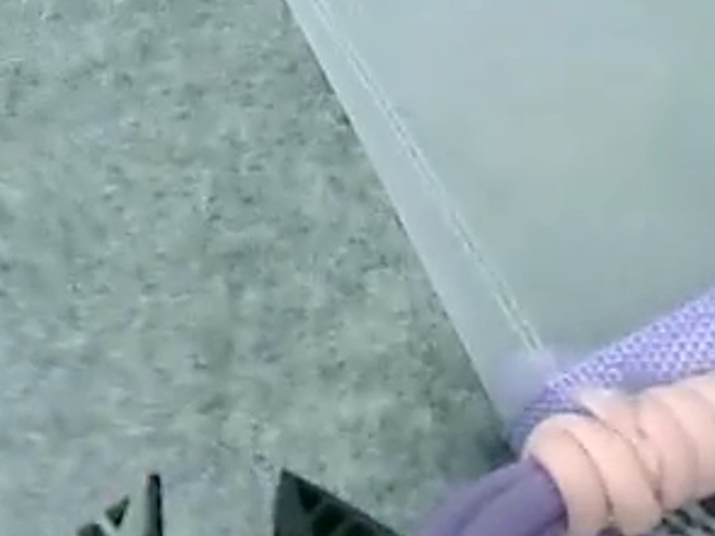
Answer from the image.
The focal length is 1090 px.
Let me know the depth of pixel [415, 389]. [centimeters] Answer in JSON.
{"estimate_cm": 19.1}
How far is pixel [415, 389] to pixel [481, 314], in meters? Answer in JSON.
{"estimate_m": 0.017}
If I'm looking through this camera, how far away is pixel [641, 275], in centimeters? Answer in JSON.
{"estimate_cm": 19.0}
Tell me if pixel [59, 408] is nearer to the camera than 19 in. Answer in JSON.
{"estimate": true}
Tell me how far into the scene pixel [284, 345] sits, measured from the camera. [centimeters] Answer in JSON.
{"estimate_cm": 20.0}
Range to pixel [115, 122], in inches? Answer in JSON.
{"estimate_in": 9.1}
